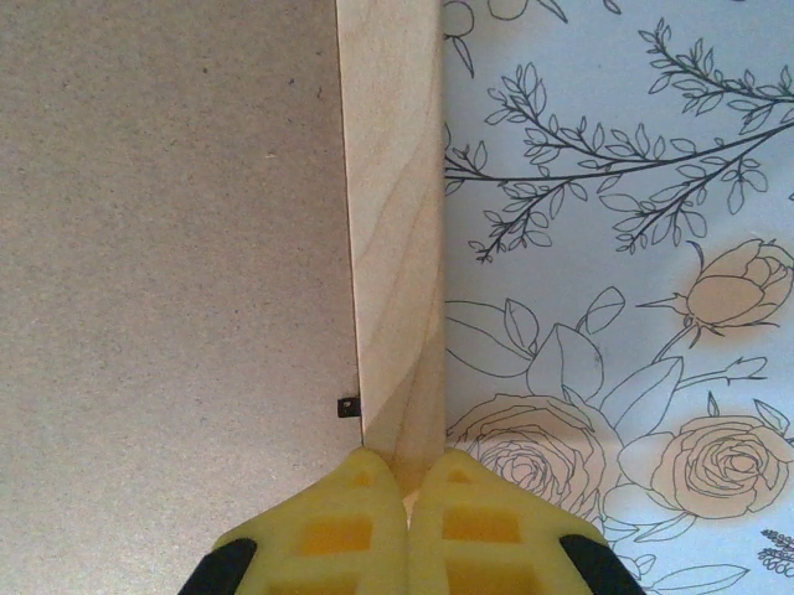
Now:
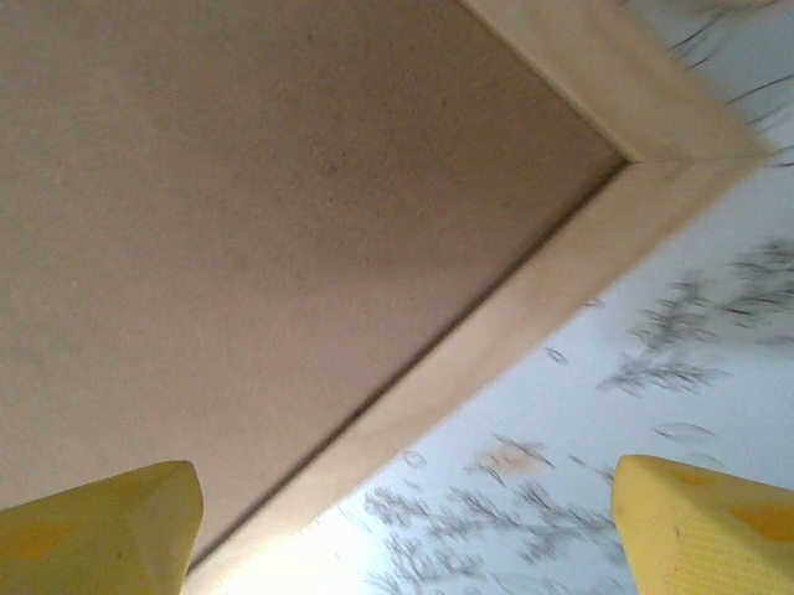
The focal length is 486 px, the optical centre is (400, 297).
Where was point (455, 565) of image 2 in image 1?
out of view
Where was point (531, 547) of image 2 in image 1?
out of view
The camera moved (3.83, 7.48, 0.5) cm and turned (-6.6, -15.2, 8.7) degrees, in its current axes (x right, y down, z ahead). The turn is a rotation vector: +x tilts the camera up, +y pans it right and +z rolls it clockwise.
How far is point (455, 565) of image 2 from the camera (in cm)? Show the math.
In image 1: out of view, so can't triangulate
Estimated depth ≈ 16.7 cm
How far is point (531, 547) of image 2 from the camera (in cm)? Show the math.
In image 1: out of view, so can't triangulate
Estimated depth ≈ 15.3 cm
